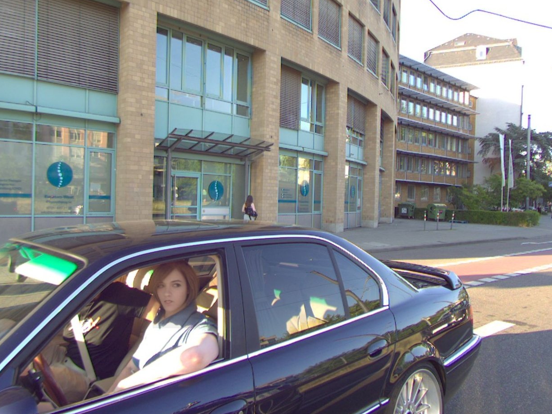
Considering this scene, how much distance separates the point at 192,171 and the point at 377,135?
13927 mm

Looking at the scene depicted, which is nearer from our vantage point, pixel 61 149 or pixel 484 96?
pixel 61 149

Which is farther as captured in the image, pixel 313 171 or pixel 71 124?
pixel 313 171

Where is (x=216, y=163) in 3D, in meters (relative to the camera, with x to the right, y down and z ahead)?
(-2.15, -1.51, 15.82)

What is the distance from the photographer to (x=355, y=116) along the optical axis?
953 inches

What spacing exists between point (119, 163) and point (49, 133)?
125 inches

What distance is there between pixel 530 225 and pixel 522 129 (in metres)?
27.6

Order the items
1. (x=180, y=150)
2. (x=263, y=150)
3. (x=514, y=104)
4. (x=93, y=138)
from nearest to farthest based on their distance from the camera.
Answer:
1. (x=180, y=150)
2. (x=93, y=138)
3. (x=263, y=150)
4. (x=514, y=104)

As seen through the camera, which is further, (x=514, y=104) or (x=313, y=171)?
(x=514, y=104)

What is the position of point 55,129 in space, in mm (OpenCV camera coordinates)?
(-6809, -2281, 13344)

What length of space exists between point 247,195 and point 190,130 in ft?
9.48

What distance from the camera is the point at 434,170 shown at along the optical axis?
54.0 m

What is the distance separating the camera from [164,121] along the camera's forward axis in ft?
46.5

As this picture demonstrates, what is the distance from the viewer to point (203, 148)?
15278 millimetres

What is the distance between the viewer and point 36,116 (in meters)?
11.6

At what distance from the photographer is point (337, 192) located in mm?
20989

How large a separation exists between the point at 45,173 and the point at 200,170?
5043mm

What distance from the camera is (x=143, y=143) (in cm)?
1290

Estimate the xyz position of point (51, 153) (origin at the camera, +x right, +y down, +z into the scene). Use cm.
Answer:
(-617, -142, 1192)

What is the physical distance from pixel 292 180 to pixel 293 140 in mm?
1648

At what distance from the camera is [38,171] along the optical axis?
38.5 feet

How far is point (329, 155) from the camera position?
21168mm

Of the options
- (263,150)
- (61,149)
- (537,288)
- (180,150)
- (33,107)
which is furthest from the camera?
(263,150)
